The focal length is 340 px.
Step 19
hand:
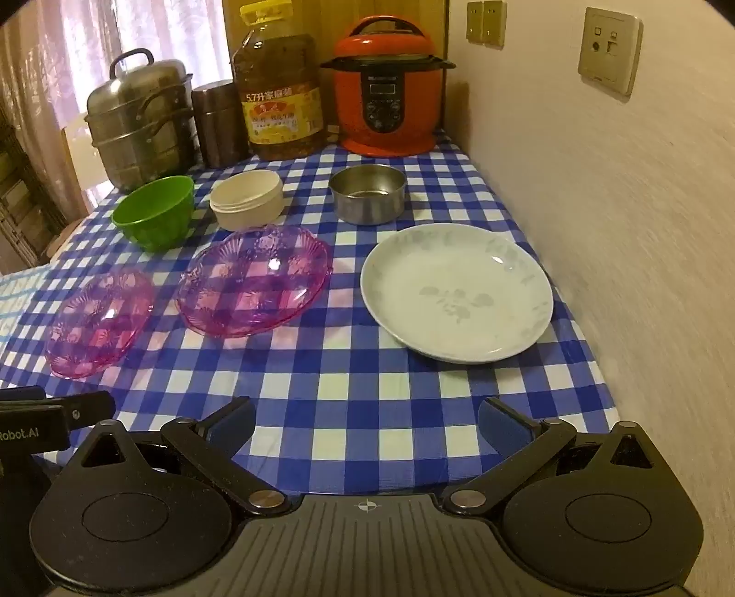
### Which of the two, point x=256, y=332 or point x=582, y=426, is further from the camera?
point x=256, y=332

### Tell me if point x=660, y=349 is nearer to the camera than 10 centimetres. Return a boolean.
False

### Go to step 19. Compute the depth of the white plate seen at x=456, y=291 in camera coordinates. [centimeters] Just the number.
36.6

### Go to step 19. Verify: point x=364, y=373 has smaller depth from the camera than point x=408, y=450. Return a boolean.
False

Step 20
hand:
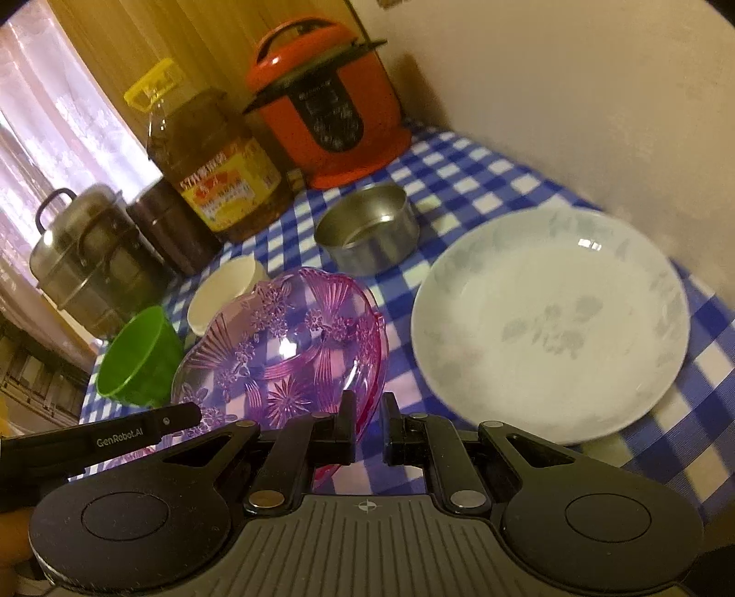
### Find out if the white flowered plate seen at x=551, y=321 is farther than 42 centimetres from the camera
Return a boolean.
False

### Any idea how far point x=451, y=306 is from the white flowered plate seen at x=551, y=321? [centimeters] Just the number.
7.9

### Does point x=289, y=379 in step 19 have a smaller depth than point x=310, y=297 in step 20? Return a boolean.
False

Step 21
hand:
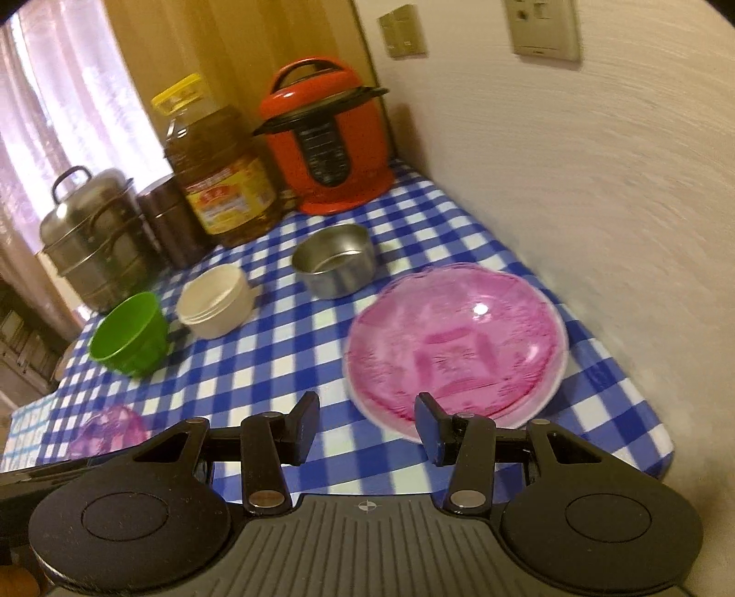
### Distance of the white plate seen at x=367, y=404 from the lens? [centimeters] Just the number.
26.8

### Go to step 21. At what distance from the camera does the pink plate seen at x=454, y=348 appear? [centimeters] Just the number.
31.9

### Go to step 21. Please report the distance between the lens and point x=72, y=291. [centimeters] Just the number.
124.2

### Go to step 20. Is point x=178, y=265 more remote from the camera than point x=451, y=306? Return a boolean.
True

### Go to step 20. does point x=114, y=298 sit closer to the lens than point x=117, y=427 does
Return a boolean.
False

